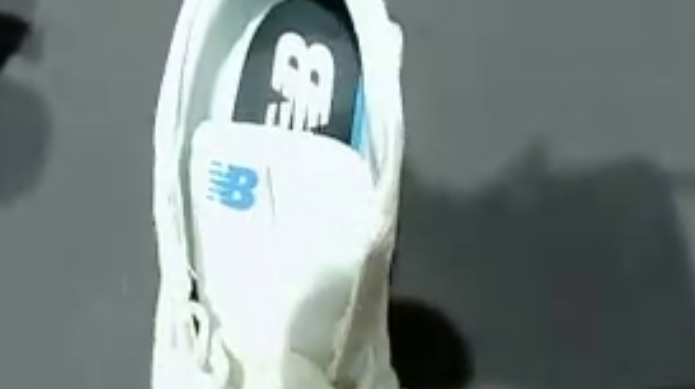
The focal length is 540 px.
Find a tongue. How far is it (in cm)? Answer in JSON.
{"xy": [260, 245], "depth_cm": 17.9}
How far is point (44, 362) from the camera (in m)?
0.270
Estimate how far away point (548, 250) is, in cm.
24.5
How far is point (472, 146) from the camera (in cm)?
25.2
